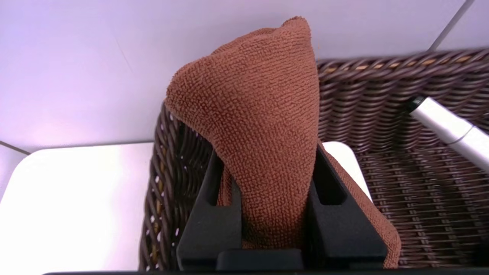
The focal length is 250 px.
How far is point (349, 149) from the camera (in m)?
0.211
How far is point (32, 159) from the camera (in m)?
0.278
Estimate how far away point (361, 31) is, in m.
0.146
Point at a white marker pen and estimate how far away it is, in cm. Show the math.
Location: (450, 131)
Opposite edges: (448, 145), (465, 120)
Span in pixels = √((465 - 448)² + (145 - 120)²) = 30 px
Actual span ≈ 1.8 cm
Depth = focal length · actual span / span in pixels = 250 · 1.8 / 30 = 15.0 cm
